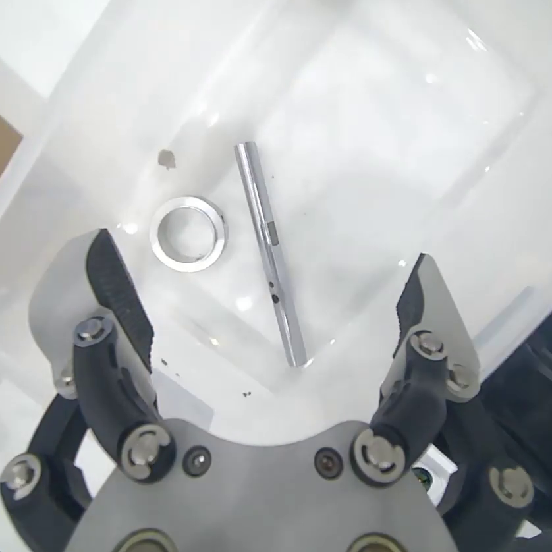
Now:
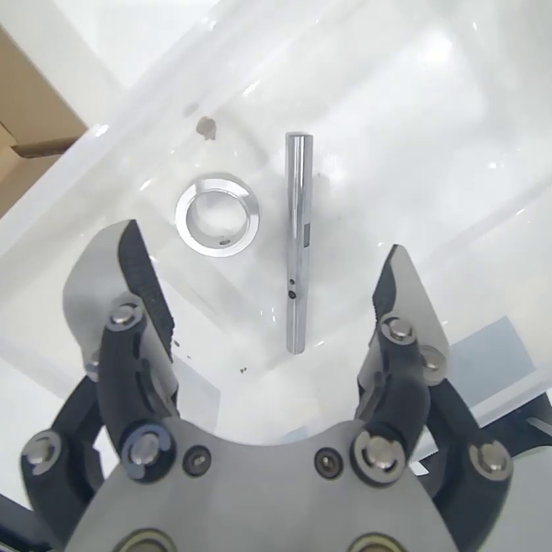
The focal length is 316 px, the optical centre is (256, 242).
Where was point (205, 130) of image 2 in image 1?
[166, 161]
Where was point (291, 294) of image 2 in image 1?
[274, 298]
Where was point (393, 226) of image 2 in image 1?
[362, 211]
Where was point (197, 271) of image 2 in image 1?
[182, 291]
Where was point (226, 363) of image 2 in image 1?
[230, 389]
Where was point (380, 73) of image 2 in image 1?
[300, 75]
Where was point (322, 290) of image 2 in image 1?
[308, 292]
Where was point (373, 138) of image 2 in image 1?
[312, 132]
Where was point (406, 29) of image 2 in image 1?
[311, 34]
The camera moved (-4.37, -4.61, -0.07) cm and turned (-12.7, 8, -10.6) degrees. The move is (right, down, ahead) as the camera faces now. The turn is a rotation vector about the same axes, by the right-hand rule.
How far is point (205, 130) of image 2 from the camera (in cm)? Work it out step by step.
Match in image 1: (166, 161)
Lens distortion: small
Without the rotation = (166, 161) rotated by (12.7, -8, 10.6) degrees = (131, 51)
Parallax in y = 51 − 130 = -79 px
Pixels from centre = 51 − 242 = -191 px
Depth = (focal length × move down − pixels from centre × move ahead) / parallax = (316 × (-4.61) − (-191) × (-0.07)) / (-79) = (-1456.76 − 13.37) / (-79) = -1470.13 / (-79) = 18.6 cm
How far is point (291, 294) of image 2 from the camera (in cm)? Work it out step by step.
Match in image 1: (274, 298)
Lens distortion: small
Without the rotation = (274, 298) rotated by (12.7, -8, 10.6) degrees = (226, 226)
Parallax in y = 226 − 294 = -68 px
Pixels from centre = 226 − 242 = -16 px
Depth = (focal length × move down − pixels from centre × move ahead) / parallax = (316 × (-4.61) − (-16) × (-0.07)) / (-68) = (-1456.76 − 1.12) / (-68) = -1457.88 / (-68) = 21.4 cm
